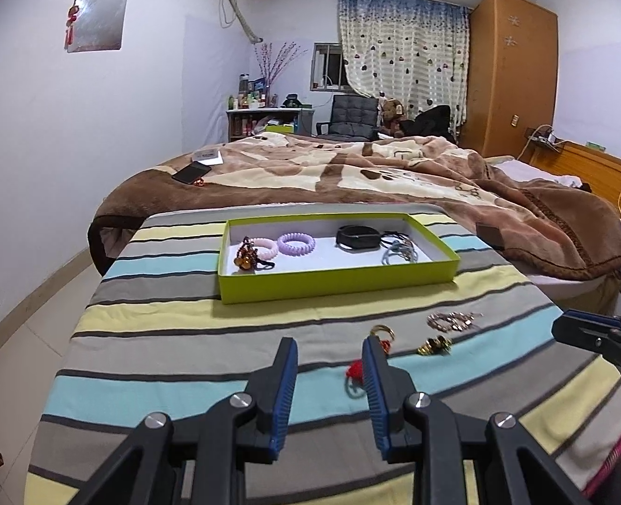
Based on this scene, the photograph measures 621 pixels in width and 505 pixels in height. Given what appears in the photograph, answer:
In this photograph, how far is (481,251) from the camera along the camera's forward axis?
1.331 feet

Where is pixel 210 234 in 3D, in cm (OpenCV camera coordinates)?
(-15.3, -2.8, 41.9)

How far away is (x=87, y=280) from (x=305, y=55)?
268.7 centimetres

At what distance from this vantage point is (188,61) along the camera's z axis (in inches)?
66.02

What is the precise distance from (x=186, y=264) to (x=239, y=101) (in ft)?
8.681

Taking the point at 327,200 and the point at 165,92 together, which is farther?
the point at 165,92

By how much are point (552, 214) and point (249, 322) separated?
102.4 cm

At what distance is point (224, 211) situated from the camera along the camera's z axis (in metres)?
0.498

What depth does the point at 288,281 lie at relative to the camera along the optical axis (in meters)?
0.279

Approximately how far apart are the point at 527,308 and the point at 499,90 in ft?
6.601

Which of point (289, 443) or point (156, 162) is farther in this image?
point (156, 162)

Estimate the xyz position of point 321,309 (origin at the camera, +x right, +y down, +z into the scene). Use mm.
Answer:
(10, 56, 278)

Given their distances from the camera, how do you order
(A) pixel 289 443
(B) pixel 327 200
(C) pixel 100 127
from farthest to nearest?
(C) pixel 100 127
(B) pixel 327 200
(A) pixel 289 443

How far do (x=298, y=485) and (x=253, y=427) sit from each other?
104 millimetres

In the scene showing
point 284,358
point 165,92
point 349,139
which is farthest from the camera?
point 349,139

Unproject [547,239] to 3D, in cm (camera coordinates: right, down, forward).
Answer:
(66.6, -5.0, 60.9)

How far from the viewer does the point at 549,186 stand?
822 mm

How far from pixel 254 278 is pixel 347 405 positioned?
0.145 meters

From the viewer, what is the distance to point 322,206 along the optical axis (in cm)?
52.2

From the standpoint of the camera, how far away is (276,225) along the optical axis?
0.409m

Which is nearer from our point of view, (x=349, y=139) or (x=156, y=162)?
(x=156, y=162)

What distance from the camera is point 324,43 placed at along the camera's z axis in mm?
2304

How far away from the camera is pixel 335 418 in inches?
6.80
